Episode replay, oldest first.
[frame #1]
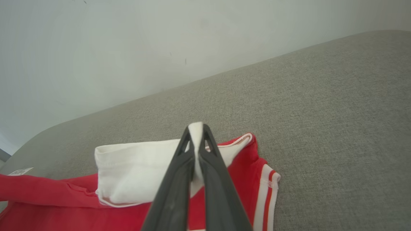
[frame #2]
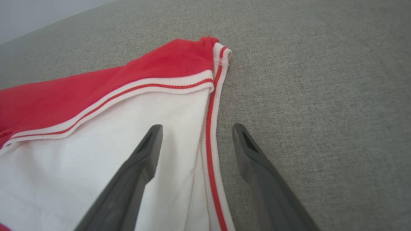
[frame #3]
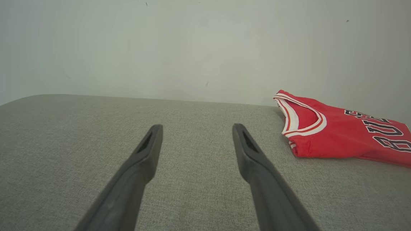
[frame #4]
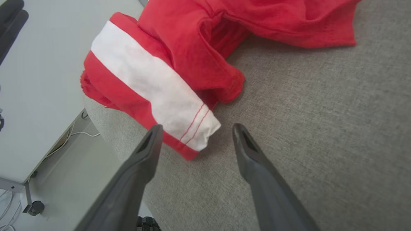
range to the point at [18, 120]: 74 cm
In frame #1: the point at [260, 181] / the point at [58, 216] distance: 25 cm
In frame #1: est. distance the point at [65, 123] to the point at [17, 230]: 29 cm
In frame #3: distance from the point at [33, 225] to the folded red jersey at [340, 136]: 40 cm
